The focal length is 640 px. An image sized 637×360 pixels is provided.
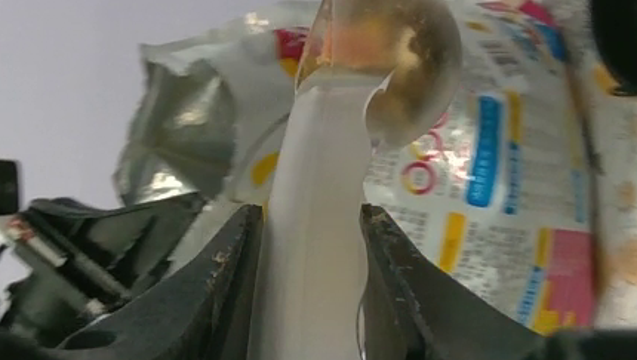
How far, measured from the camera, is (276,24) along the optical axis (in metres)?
0.376

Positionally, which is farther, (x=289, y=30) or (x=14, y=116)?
(x=14, y=116)

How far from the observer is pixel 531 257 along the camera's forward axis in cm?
35.7

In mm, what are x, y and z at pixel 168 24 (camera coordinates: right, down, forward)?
(-229, -237, 962)

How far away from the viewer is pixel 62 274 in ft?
1.401

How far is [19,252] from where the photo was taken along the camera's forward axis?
1.404ft

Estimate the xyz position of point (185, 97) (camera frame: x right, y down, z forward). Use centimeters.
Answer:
(-9.2, -5.8, 43.9)

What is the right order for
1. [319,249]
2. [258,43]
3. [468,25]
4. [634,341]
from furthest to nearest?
[468,25] > [258,43] > [319,249] > [634,341]

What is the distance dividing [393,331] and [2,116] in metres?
0.912

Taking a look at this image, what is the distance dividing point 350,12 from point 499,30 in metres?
0.260

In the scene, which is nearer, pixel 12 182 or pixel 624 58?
pixel 624 58

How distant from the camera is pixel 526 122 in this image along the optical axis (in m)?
0.354

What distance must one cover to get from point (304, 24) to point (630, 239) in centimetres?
23.2

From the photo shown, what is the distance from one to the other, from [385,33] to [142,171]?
1.039 ft

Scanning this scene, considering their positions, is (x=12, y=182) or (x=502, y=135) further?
(x=12, y=182)

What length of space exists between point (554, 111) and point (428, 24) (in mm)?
237

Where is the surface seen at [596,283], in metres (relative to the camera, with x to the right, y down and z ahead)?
(0.177, 0.066, 0.413)

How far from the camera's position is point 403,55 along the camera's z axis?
0.171 m

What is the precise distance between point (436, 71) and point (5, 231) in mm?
357

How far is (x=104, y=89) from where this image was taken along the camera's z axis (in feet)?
3.011

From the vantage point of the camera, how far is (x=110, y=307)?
1.390ft

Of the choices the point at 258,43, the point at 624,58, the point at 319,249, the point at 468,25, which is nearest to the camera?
the point at 319,249

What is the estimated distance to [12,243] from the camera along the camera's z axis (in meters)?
0.429
